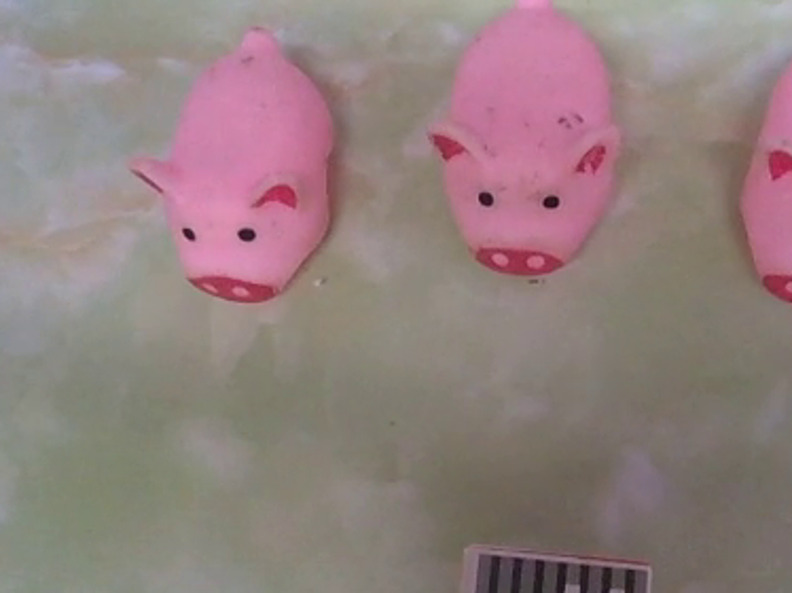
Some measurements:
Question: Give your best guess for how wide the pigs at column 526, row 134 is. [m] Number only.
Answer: 0.031

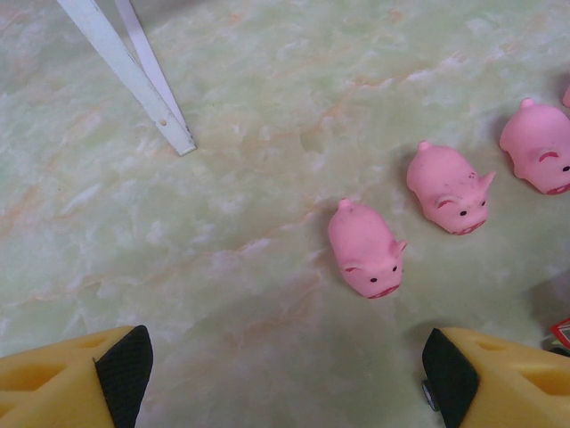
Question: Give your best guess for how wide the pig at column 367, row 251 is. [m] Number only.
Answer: 0.031

